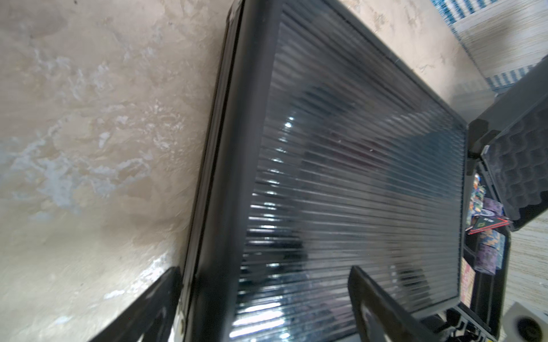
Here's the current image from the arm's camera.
**Nearer to camera: the ribbed lid @ x=340, y=178, or the surface at x=463, y=202?
A. the ribbed lid @ x=340, y=178
B. the surface at x=463, y=202**
A

**Check if the surface at x=189, y=29 is closer to camera than the surface at x=293, y=34.
A. Yes
B. No**
B

**Say the depth of the surface at x=169, y=75.
A. 128 mm
B. 313 mm
C. 201 mm
D. 82 mm**
A

**What's the distance from my viewpoint to the surface at x=370, y=137?
A. 139 mm
B. 75 mm**
A

